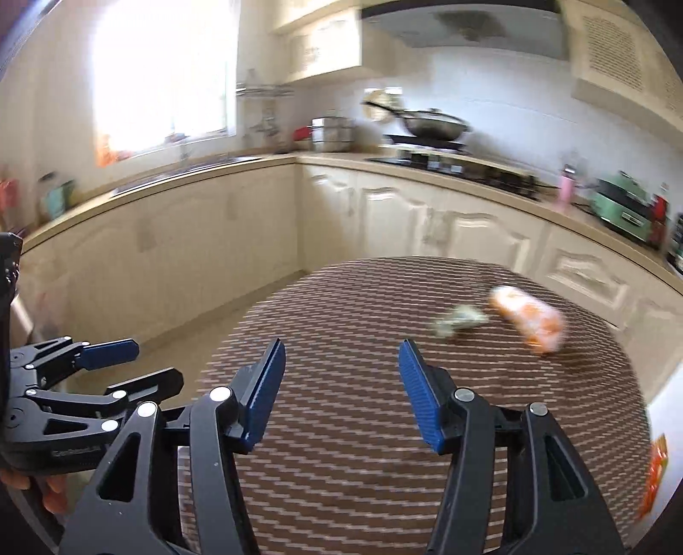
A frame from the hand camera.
Prompt: Need the farther of the spot at pixel (187,475) and the spot at pixel (271,179) from the camera.
Response: spot at pixel (271,179)

Prompt: Which of the spot at pixel (449,434) and the spot at pixel (240,198) is at the greater distance from the camera?
Response: spot at pixel (240,198)

Prompt: Looking at this photo, what's the depth of the spot at pixel (377,121)? Give it in cm.
Response: 149.2

Prompt: How far back from the lens is the spot at pixel (167,109)? Give it in cm.
Response: 115.7

Prompt: How far away from the viewer does the spot at pixel (270,92) sit? Give it in cm.
Response: 152.2

